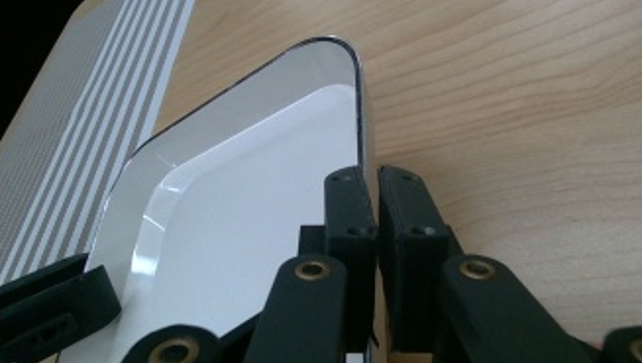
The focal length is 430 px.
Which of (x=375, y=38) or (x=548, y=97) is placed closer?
(x=548, y=97)

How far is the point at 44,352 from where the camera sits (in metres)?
0.165

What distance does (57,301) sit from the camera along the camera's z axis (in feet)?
0.546

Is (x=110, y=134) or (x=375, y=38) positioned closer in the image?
(x=375, y=38)

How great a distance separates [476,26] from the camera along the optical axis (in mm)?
186

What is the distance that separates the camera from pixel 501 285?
2.57 inches

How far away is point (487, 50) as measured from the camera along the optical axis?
17.7 cm

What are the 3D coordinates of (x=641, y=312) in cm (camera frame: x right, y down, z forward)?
(8.4, 3.5, 10.9)

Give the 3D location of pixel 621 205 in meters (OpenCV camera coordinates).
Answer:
(0.089, 0.007, 0.123)

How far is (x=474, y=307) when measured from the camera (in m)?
0.061

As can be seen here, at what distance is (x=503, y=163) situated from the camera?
15.0 centimetres

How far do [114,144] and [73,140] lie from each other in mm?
82

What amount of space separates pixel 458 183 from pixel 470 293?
0.098 m

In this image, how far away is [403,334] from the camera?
0.078 meters

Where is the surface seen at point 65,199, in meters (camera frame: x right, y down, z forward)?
(-0.200, 0.014, 0.341)

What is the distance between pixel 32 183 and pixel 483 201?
40.9 cm

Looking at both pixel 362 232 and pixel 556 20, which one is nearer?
pixel 362 232

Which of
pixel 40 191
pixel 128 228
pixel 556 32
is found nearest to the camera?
pixel 556 32

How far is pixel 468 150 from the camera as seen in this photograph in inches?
6.31

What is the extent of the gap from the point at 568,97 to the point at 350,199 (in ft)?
0.350

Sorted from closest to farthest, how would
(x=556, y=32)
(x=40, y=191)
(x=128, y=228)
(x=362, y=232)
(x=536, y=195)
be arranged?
1. (x=362, y=232)
2. (x=536, y=195)
3. (x=556, y=32)
4. (x=128, y=228)
5. (x=40, y=191)

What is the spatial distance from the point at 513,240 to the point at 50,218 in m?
0.343

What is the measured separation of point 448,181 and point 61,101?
1.497ft
